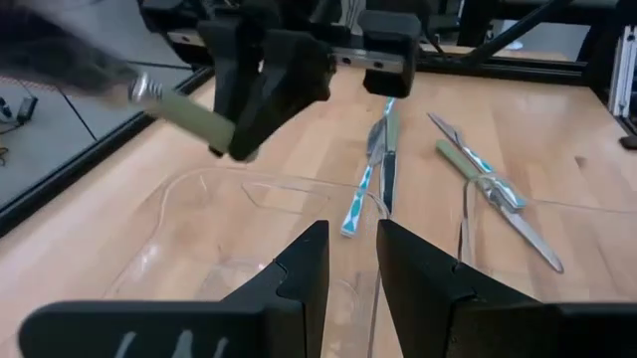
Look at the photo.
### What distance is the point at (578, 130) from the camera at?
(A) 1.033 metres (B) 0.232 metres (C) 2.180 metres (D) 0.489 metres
(D) 0.489 metres

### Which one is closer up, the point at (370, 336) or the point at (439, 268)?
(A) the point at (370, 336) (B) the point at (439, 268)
(B) the point at (439, 268)

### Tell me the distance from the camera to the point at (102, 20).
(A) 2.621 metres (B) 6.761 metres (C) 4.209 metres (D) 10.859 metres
(C) 4.209 metres

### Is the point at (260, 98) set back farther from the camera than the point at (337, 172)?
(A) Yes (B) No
(B) No

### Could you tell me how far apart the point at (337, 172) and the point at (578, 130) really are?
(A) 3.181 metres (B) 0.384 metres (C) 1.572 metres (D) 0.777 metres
(B) 0.384 metres

